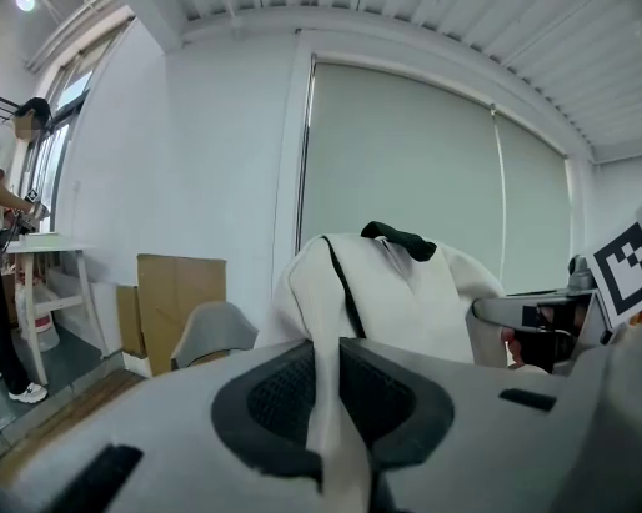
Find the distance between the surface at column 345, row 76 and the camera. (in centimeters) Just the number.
110.6
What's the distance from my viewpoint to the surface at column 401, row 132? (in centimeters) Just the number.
117.0
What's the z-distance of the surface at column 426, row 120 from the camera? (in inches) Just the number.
45.9
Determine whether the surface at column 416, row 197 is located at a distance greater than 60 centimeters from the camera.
yes
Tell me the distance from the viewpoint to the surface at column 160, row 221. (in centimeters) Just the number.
95.4
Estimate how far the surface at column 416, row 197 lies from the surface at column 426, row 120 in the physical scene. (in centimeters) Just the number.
68.2
